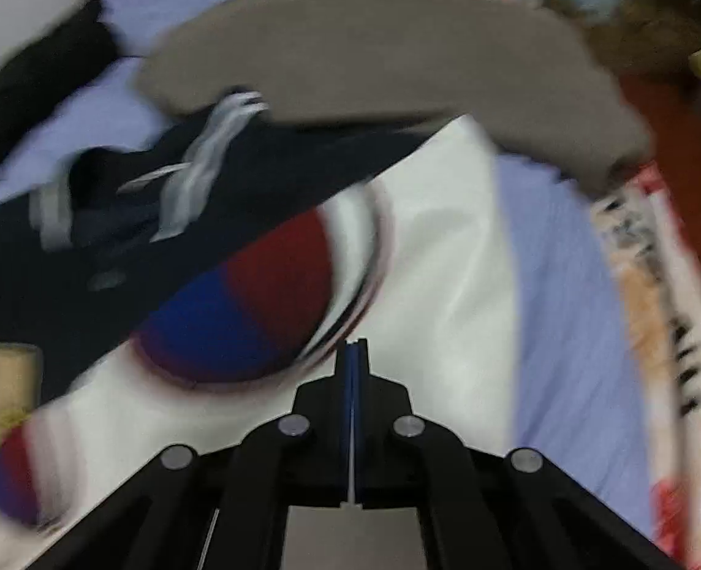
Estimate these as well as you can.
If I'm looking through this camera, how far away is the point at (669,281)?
It's about 0.220 meters away.
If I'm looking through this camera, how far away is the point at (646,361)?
It's about 0.202 meters away.
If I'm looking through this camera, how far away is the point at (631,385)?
It's about 0.156 meters away.
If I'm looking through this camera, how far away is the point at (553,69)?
It's about 0.241 meters away.
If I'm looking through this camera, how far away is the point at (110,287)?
It's about 0.210 meters away.
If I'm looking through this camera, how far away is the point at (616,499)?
It's about 0.122 meters away.
